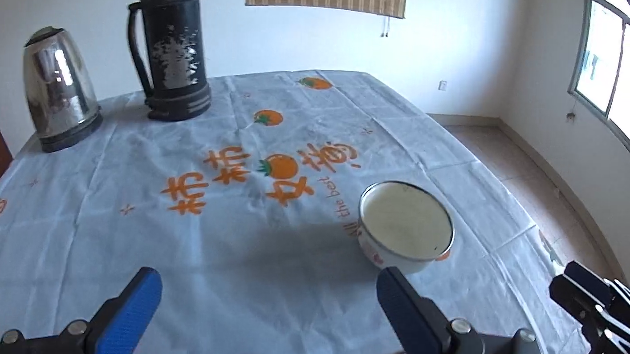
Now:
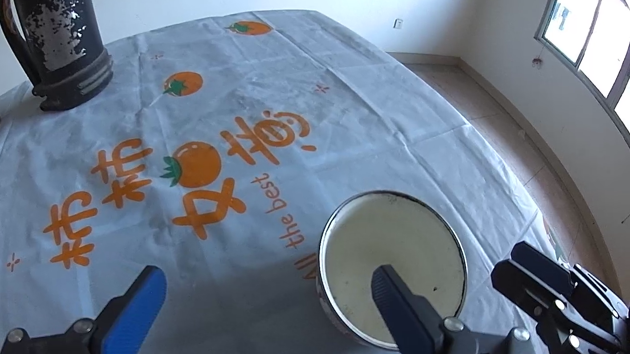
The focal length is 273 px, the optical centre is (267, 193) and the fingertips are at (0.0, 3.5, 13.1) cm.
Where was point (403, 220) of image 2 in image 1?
[413, 202]
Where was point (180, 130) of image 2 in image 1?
[269, 146]
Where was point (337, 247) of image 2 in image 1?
[370, 212]
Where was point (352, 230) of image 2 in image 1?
[380, 204]
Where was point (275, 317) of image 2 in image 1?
[329, 253]
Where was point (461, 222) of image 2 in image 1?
[461, 220]
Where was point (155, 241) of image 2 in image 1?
[252, 204]
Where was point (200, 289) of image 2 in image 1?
[281, 232]
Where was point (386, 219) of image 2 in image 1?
[402, 200]
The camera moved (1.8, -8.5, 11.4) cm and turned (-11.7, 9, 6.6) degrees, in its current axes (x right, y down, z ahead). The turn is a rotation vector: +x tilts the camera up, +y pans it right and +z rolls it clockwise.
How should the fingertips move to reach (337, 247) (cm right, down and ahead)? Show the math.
Match in image 1: (370, 212)
Lens distortion: small
Corrected for the turn = (370, 212) rotated by (11.7, -9, -6.6) degrees = (322, 147)
Parallax in y = 147 - 247 = -100 px
Pixels from centre = 147 - 193 = -46 px
Depth = (focal length * move down - pixels from centre * move ahead) / parallax = (273 * (-8.5) - (-46) * 11.4) / (-100) = (-2320.5 - (-524.4)) / (-100) = -1796.1 / (-100) = 18.0 cm
Right of the camera: about 4.8 cm
Down from the camera: about 3.7 cm
Offset = (right, down, depth) - fingertips = (4.8, 3.7, 18.0) - (0.0, 3.5, 13.1) = (4.8, 0.2, 4.9) cm
Would closing now pinch that exact spot? no
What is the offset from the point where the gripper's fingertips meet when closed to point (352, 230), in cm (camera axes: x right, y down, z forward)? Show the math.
Match in image 1: (380, 204)
Lens distortion: small
Corrected for the turn = (380, 204) rotated by (11.7, -9, -6.6) degrees = (331, 138)
Parallax in y = 138 - 230 = -92 px
Pixels from centre = 138 - 193 = -55 px
Depth = (focal length * move down - pixels from centre * move ahead) / parallax = (273 * (-8.5) - (-55) * 11.4) / (-92) = (-2320.5 - (-627)) / (-92) = -1693.5 / (-92) = 18.4 cm
Right of the camera: about 6.0 cm
Down from the camera: about 2.6 cm
Offset = (right, down, depth) - fingertips = (6.0, 2.6, 18.4) - (0.0, 3.5, 13.1) = (6.0, -0.9, 5.3) cm
Would closing now pinch that exact spot? no
